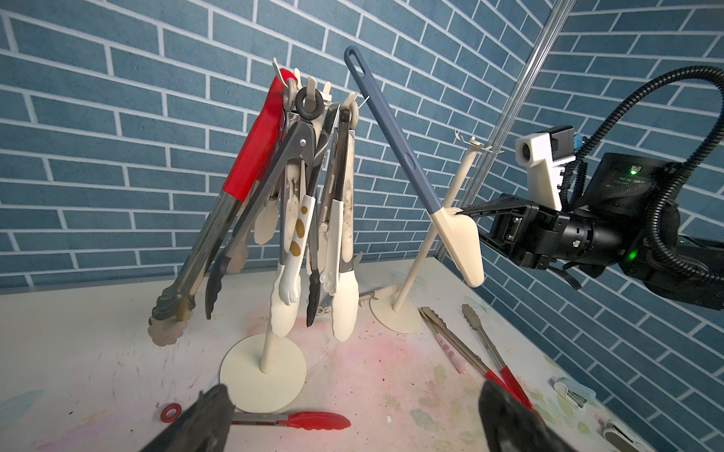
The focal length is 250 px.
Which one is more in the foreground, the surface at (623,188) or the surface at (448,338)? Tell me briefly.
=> The surface at (623,188), by the look of it.
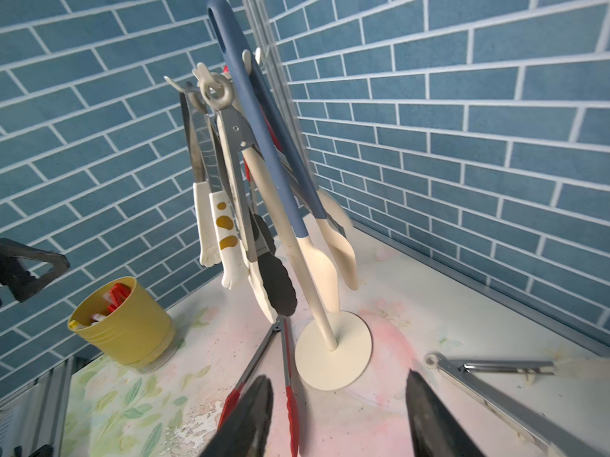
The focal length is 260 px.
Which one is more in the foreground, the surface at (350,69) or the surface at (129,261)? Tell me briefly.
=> The surface at (350,69), by the look of it.
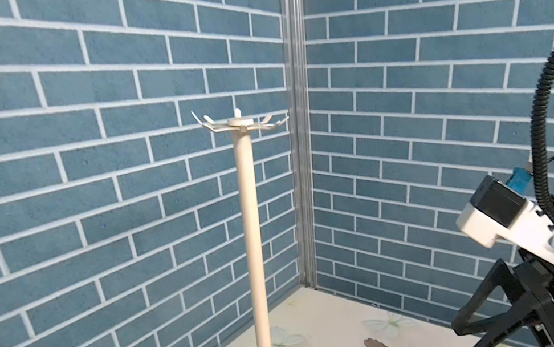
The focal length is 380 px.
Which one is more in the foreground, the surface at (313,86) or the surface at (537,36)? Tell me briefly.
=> The surface at (537,36), by the look of it.
